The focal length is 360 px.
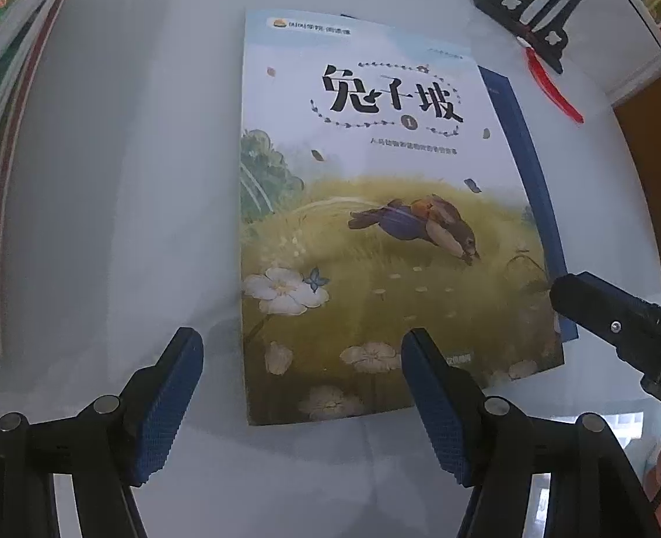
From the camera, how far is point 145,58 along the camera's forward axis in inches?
5.55

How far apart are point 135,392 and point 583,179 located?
39.5 centimetres

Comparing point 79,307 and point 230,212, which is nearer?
point 79,307

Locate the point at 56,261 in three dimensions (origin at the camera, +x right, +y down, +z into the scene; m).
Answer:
(-0.104, -0.001, 0.107)

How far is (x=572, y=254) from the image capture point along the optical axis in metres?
0.240

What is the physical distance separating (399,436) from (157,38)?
0.232m

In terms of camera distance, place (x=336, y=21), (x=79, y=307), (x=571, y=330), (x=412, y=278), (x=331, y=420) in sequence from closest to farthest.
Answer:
(x=79, y=307) < (x=331, y=420) < (x=412, y=278) < (x=336, y=21) < (x=571, y=330)

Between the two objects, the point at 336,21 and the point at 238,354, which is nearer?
the point at 238,354

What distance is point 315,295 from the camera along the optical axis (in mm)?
141

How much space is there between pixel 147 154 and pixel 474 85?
0.207 m

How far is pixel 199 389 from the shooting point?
0.119 metres

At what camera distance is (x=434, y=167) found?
17.5 centimetres

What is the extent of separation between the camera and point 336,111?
0.167m

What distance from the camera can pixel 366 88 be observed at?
177mm

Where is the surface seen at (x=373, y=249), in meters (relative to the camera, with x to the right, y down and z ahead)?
(0.018, -0.008, 0.154)

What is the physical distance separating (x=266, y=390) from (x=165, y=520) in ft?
0.221

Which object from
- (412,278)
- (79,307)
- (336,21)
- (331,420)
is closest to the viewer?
(79,307)

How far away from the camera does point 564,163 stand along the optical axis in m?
0.278

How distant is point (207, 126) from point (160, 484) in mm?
151

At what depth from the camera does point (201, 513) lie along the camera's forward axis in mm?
105

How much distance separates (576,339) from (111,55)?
34.7cm

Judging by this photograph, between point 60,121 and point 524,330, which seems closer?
point 60,121

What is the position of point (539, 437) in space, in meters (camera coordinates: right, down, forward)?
(0.051, 0.041, 0.069)
